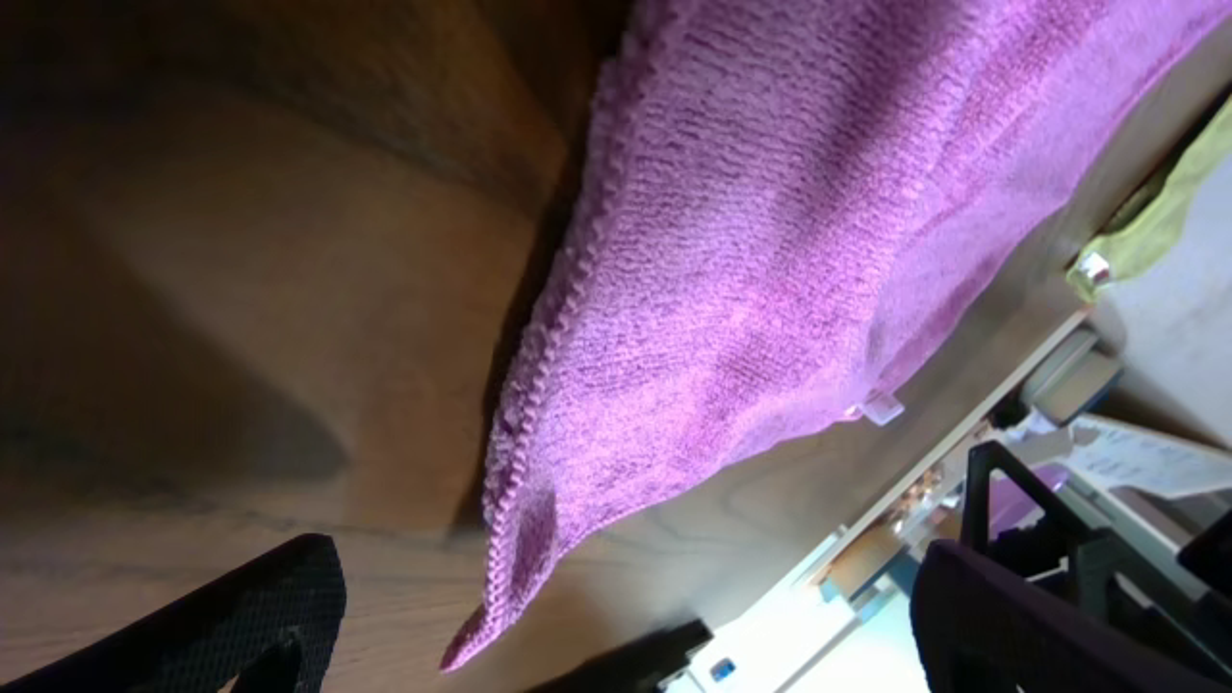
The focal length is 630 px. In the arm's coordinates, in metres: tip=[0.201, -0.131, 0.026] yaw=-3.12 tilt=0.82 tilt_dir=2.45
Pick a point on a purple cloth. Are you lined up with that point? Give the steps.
Purple cloth: at (844, 141)
Where the gripper would land, going straight down: (489, 406)
Error right in the image: about 0.080 m
Error up in the image: about 0.023 m
Image right, in the arm's axes = (cos(yaw), sin(yaw)) = (cos(-3.12), sin(-3.12)) = (-1.000, -0.022)
Image up, in the arm's axes = (-sin(yaw), cos(yaw)) = (0.022, -1.000)
Move = error right * image right + error up * image up = 0.080 * (-1.000, -0.022) + 0.023 * (0.022, -1.000) = (-0.079, -0.025) m
New position = tip + move = (0.201, -0.131) + (-0.079, -0.025) = (0.122, -0.156) m
Length of the move = sqrt((-0.079)^2 + (-0.025)^2) = 0.083 m
Lined up (within 0.02 m)? 0.083 >= 0.02, so no
